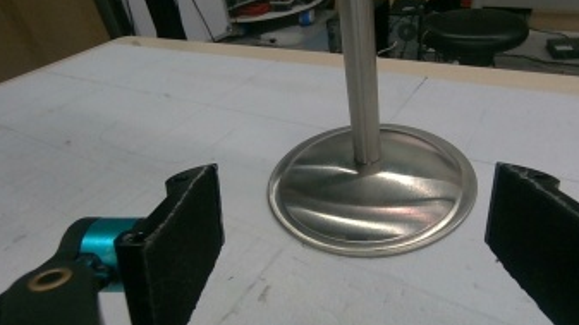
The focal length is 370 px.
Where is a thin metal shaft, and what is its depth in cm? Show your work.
Location: (363, 90)
Opposite edges: (346, 65), (375, 63)
Size in the image = √((375 - 346)² + (65 - 63)²) = 29 px
Actual size ≈ 1.7 cm
Depth = focal length · actual size / size in the image = 370 · 1.7 / 29 = 21.7 cm
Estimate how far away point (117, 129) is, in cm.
39.1
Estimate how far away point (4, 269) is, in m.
0.247
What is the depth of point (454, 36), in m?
1.060
